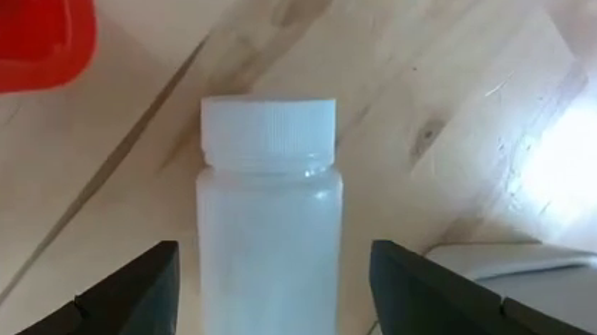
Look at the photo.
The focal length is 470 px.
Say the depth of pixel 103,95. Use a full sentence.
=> Pixel 103,95 sits 4.9 in from the camera.
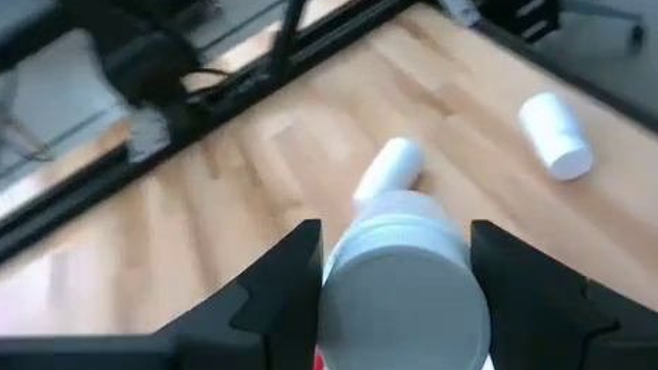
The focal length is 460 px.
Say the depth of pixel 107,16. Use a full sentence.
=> Pixel 107,16 sits 19.5 in from the camera.
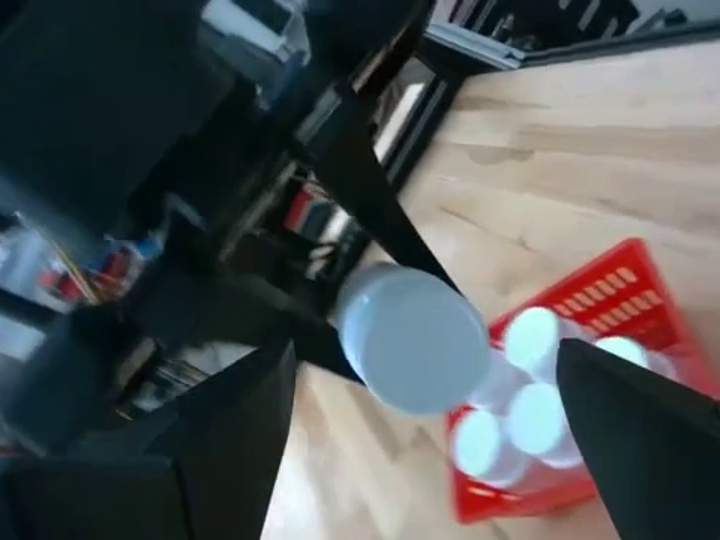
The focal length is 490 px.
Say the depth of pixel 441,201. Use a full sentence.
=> Pixel 441,201 sits 21.6 in from the camera.
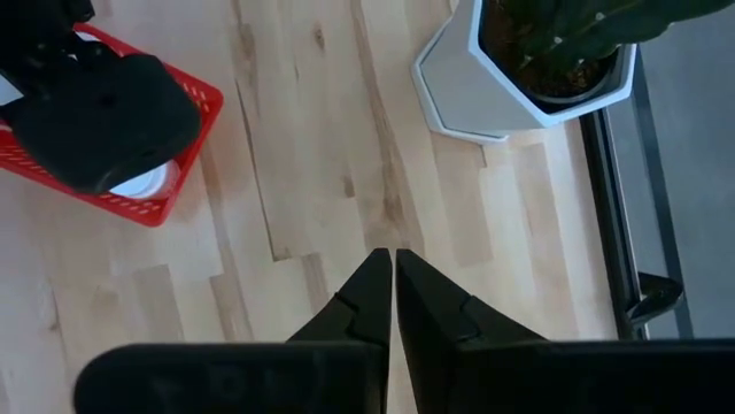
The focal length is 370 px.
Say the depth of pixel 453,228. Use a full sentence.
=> Pixel 453,228 sits 15.2 in from the camera.
